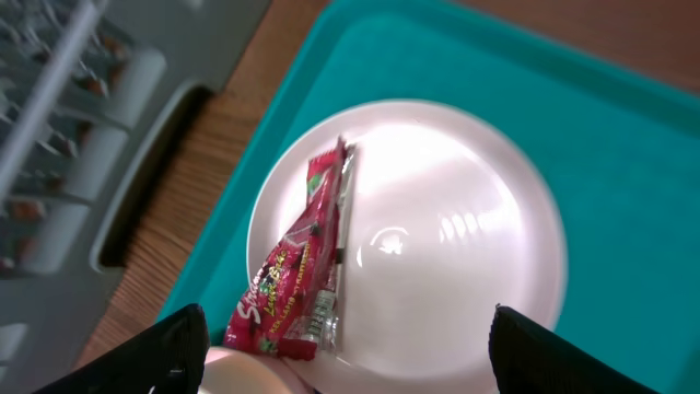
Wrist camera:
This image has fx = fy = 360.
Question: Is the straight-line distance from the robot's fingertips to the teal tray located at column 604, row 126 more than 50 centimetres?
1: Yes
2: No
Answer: 2

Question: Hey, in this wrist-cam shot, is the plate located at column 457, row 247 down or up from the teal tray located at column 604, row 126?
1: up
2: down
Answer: 2

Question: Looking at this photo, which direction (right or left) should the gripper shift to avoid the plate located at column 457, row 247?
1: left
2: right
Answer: 1

